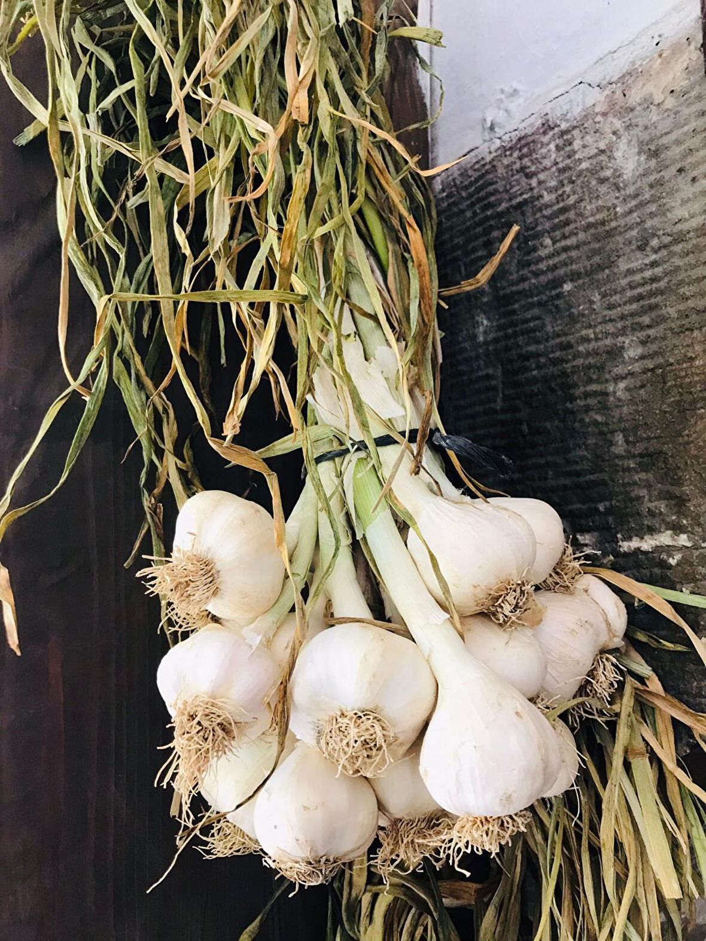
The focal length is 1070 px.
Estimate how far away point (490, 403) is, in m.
0.558
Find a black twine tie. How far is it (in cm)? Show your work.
Location: (440, 445)
Edges: (319, 454), (509, 458)
Span in pixels = sqrt((509 - 319)**2 + (458 - 454)**2) = 190 px
Real span ~ 8.0 cm
Depth = focal length * real span / span in pixels = 1070 * 8.0 / 190 = 45.1 cm
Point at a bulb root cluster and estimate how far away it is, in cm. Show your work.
Location: (200, 742)
Edges: (174, 789), (222, 699)
Span in pixels = sqrt((222 - 174)**2 + (789 - 699)**2) = 102 px
Real span ~ 3.7 cm
Depth = focal length * real span / span in pixels = 1070 * 3.7 / 102 = 38.8 cm
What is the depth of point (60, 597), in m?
0.478
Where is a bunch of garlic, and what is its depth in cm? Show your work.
Location: (383, 687)
Edges: (187, 804), (564, 548)
Span in pixels = sqrt((564 - 187)**2 + (804 - 548)**2) = 456 px
Real span ~ 17.2 cm
Depth = focal length * real span / span in pixels = 1070 * 17.2 / 456 = 40.4 cm
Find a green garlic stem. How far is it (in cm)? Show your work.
Location: (402, 572)
Edges: (355, 469), (445, 664)
Span in pixels = sqrt((445 - 355)**2 + (664 - 469)**2) = 215 px
Real span ~ 8.5 cm
Depth = focal length * real span / span in pixels = 1070 * 8.5 / 215 = 42.3 cm
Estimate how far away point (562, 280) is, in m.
0.520
